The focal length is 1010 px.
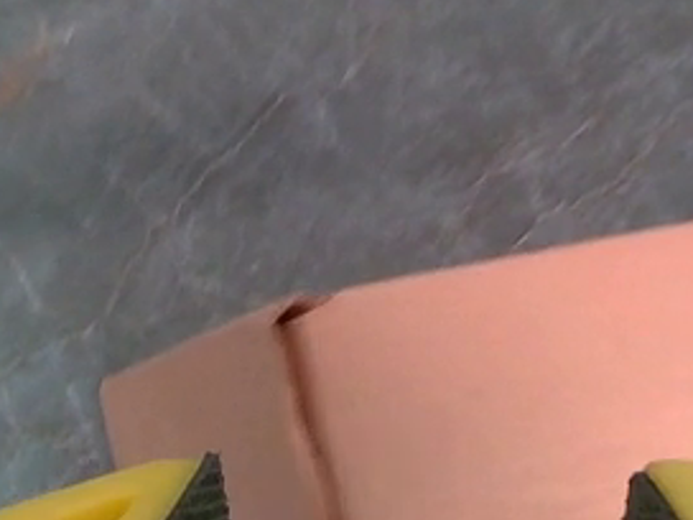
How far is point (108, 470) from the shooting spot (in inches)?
8.20

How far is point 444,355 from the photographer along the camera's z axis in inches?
4.96

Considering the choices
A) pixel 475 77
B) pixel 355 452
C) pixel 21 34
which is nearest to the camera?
pixel 355 452

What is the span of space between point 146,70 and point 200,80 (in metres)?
0.012

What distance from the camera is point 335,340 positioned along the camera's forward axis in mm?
121

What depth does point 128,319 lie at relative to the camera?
215 millimetres

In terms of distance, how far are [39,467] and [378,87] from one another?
0.117 meters

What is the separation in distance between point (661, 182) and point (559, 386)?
0.170 m

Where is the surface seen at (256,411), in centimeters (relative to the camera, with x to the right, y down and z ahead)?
(-1.1, 1.9, 13.3)

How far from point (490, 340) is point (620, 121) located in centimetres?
17.3

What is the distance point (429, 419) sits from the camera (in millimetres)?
124

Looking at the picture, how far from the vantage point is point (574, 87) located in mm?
278

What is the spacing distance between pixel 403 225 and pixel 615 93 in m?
0.084

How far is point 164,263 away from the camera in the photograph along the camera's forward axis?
0.221 meters

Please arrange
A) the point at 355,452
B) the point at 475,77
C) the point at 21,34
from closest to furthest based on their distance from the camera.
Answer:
the point at 355,452 → the point at 21,34 → the point at 475,77

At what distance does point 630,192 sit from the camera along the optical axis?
27.8cm

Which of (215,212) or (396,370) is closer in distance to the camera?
(396,370)

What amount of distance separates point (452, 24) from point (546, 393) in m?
0.157

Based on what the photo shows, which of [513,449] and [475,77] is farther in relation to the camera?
[475,77]

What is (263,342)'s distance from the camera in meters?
0.126

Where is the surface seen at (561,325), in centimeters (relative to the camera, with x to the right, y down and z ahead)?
(2.9, 0.8, 13.3)

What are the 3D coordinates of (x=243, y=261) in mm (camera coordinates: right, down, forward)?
(-23, 0, 228)
